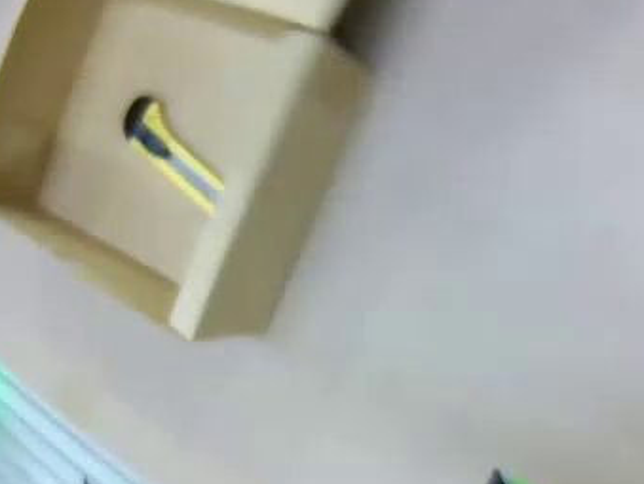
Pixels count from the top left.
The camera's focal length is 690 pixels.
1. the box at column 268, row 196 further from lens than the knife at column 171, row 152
No.
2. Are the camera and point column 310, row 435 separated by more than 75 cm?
No.
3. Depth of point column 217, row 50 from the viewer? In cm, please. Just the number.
47.3
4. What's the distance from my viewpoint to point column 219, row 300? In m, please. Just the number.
0.379
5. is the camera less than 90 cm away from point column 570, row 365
Yes.
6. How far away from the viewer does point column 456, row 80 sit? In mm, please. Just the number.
405
